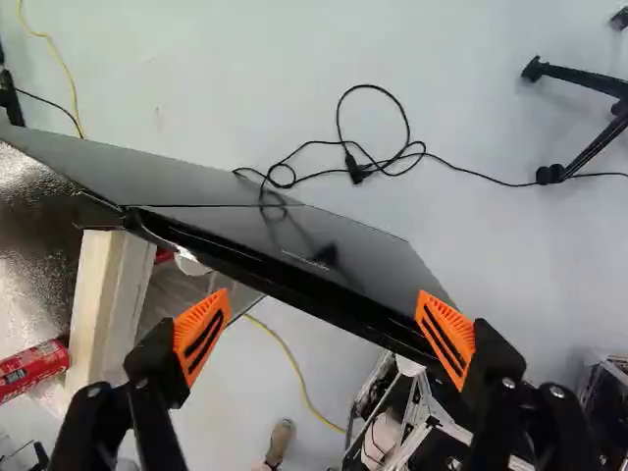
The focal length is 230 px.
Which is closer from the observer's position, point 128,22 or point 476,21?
point 476,21

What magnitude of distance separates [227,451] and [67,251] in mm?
1648

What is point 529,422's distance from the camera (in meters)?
0.102

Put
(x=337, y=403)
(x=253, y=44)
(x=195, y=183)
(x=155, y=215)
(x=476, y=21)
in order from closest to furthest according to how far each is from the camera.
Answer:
(x=155, y=215), (x=195, y=183), (x=476, y=21), (x=253, y=44), (x=337, y=403)

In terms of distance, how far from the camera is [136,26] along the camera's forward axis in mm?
1138

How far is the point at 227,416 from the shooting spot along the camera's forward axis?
4.448ft

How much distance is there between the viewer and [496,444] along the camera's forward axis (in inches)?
3.19

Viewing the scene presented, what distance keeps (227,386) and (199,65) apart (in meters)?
1.667

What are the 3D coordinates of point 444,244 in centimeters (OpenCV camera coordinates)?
(50.1, -0.4, 97.3)

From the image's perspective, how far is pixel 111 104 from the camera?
4.070ft

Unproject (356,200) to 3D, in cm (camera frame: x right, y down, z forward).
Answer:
(14.6, -19.7, 102.4)

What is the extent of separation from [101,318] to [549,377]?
58.49 inches

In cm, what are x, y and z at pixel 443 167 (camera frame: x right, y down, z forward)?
(47.7, -31.3, 93.1)

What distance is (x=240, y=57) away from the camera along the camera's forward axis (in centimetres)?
104.2

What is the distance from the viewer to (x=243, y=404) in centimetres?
131.6

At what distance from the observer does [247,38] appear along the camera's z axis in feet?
3.352

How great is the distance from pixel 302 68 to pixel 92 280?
1070 millimetres

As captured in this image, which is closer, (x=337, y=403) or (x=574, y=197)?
(x=574, y=197)

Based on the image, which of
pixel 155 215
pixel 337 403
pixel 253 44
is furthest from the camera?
pixel 337 403

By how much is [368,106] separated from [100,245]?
98.8 centimetres

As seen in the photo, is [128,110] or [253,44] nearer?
[253,44]

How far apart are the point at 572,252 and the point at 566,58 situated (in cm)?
70.1

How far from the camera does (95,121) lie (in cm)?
128.2
